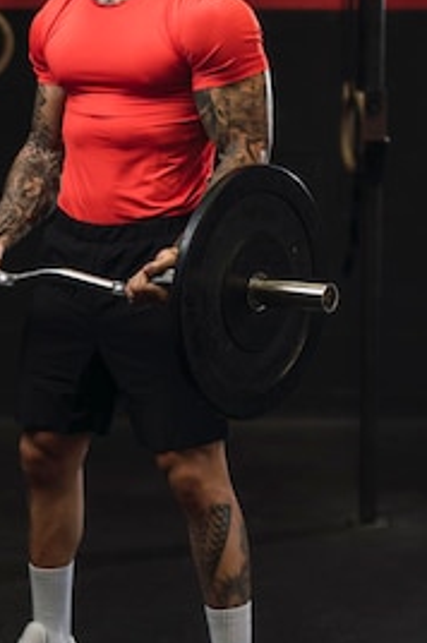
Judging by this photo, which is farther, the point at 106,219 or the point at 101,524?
the point at 101,524

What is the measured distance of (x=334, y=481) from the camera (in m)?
3.99

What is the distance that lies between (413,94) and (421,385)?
809 millimetres

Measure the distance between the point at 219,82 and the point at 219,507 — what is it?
63 centimetres

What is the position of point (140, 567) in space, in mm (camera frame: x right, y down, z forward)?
(-151, 500, 3336)

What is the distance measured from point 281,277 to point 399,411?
91.7 inches

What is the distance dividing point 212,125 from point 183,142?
0.08 metres

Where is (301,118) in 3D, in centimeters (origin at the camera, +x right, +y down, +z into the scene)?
(24, -56, 444)

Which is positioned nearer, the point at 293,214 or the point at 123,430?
the point at 293,214

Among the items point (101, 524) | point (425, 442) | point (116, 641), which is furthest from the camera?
point (425, 442)

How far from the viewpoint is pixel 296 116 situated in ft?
14.6

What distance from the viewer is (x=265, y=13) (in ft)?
14.3

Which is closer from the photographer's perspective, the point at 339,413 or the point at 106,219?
the point at 106,219

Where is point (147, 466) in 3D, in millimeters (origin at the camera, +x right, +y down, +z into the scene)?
(-168, 364, 4098)

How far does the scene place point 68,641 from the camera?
8.86ft

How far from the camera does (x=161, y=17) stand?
233 centimetres

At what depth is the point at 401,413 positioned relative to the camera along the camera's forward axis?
14.9 feet

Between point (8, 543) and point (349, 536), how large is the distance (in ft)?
2.43

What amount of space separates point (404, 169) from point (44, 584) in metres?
2.16

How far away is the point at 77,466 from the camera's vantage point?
2.57 metres

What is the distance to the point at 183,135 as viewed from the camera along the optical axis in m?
2.40

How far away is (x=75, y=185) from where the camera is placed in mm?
2454

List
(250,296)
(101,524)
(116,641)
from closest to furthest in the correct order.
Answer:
(250,296) → (116,641) → (101,524)
